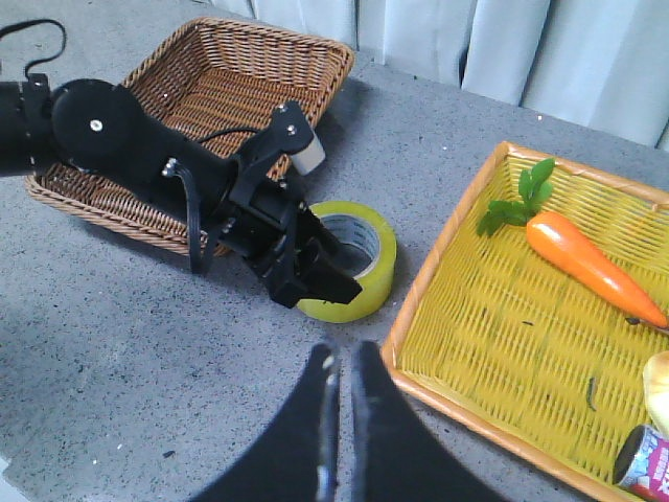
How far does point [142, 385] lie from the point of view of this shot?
The depth of point [142, 385] is 17.6 in.

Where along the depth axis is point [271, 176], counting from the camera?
Looking through the camera, point [271, 176] is about 19.9 in away.

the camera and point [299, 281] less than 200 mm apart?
No.

